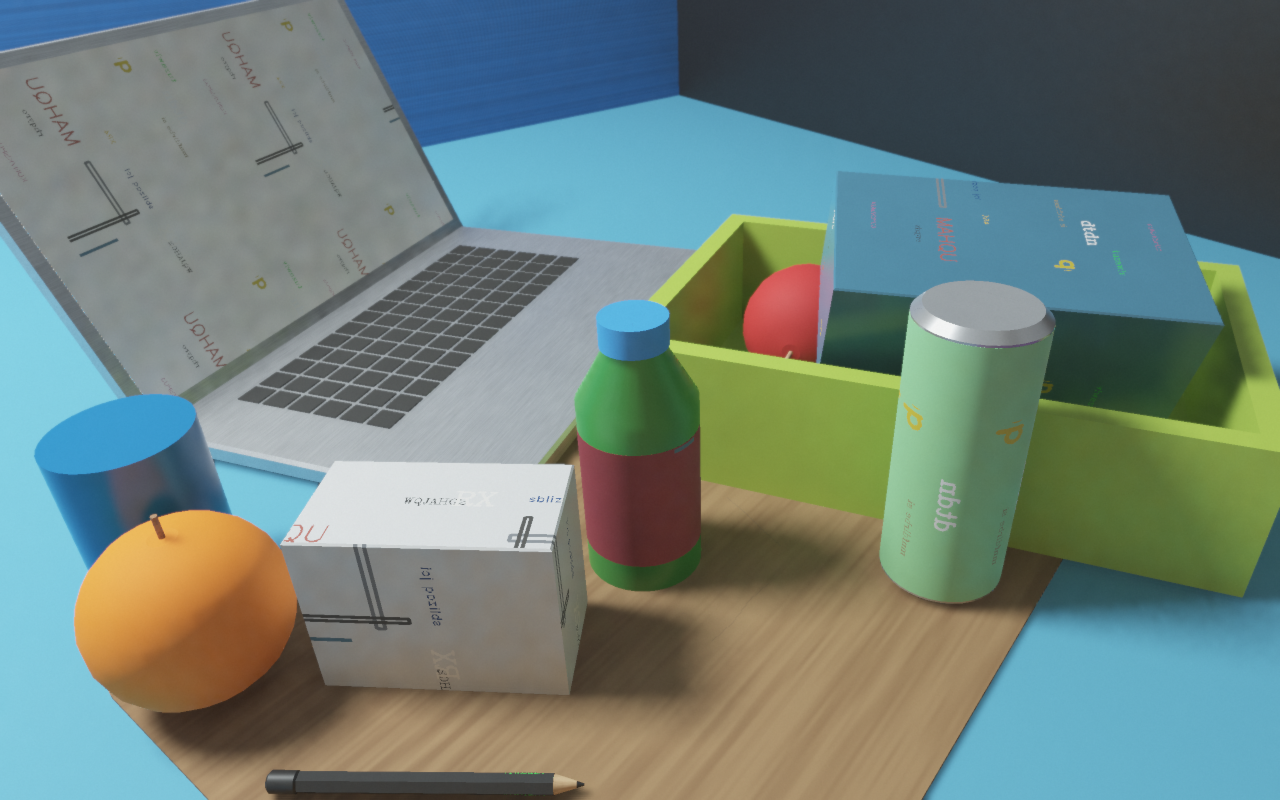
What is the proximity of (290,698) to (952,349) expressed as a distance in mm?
295

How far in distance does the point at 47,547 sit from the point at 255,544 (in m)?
0.185

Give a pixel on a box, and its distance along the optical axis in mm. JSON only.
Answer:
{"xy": [442, 576], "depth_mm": 331}

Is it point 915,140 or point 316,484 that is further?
point 915,140

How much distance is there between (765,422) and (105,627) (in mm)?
291

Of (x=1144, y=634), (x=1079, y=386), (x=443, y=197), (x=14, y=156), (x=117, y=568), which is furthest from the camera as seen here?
(x=443, y=197)

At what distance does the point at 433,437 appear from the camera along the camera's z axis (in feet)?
1.656

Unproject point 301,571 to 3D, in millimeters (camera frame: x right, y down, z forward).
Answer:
(-127, 64, 336)

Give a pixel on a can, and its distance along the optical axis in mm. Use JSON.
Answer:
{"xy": [962, 436], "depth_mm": 345}

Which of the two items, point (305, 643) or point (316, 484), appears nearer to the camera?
point (305, 643)

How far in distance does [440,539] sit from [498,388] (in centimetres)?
23.0

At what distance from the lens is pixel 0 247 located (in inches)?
33.34

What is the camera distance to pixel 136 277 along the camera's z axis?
21.02 inches

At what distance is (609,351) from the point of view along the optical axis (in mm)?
362

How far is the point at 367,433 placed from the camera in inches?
20.13

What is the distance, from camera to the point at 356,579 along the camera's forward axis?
0.335 metres

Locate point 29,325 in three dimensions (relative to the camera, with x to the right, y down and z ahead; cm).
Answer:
(-47.2, -5.8, 69.2)

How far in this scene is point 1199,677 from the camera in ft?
1.168

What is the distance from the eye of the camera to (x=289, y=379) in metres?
0.568
